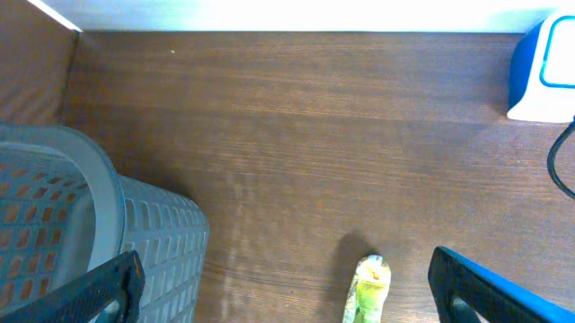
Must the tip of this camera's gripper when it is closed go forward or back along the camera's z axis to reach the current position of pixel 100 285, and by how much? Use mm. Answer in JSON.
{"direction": "back", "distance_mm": 19}

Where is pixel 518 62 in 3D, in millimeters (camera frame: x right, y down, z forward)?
(333, -145, 418)

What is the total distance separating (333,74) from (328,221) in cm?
24.0

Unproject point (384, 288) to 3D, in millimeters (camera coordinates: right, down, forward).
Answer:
(126, 168, 386)

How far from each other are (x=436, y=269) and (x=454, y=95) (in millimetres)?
441

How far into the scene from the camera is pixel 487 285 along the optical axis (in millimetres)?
70

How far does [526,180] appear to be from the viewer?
413 millimetres

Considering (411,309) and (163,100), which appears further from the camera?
(163,100)

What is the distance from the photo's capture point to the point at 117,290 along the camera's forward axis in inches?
3.28

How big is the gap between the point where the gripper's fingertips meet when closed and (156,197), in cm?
25.1

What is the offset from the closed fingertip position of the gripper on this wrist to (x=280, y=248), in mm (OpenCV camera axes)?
(-12, 98, 353)

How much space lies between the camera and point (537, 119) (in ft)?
1.382

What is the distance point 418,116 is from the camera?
17.89 inches

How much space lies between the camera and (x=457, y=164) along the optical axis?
1.417ft

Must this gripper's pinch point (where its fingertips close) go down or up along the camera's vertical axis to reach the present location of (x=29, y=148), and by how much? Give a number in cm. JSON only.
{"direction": "up", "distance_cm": 4.4}

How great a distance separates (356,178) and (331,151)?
58 mm

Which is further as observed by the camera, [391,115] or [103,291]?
[391,115]

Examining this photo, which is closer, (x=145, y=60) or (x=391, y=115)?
(x=391, y=115)

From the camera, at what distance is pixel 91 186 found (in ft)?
0.657

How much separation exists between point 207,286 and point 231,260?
56mm

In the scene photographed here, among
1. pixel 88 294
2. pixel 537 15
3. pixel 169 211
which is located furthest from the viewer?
pixel 537 15

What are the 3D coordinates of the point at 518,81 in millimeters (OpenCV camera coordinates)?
(325, -115, 407)

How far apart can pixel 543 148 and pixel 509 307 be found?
1.581 feet

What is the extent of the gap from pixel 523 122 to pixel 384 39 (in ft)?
0.805

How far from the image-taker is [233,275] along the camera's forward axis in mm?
451

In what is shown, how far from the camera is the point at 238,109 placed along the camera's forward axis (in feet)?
1.650

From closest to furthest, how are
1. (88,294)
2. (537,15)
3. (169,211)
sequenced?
(88,294), (169,211), (537,15)
